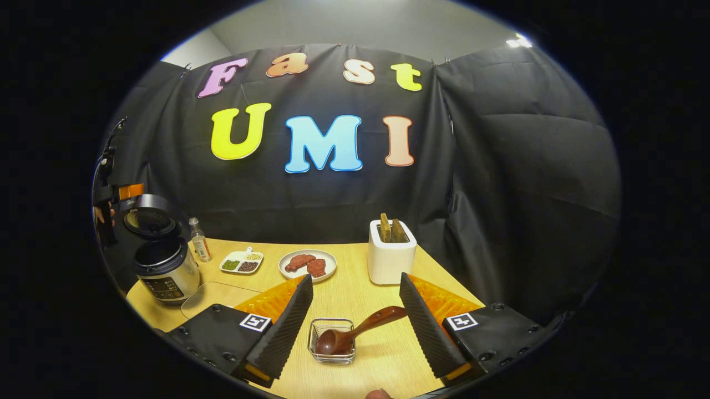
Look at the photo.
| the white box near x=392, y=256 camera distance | 45.2 cm |
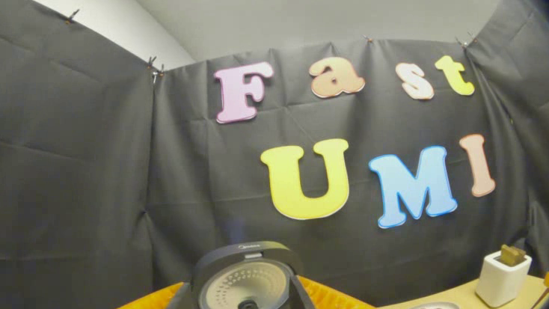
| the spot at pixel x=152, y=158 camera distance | 109.8 cm |
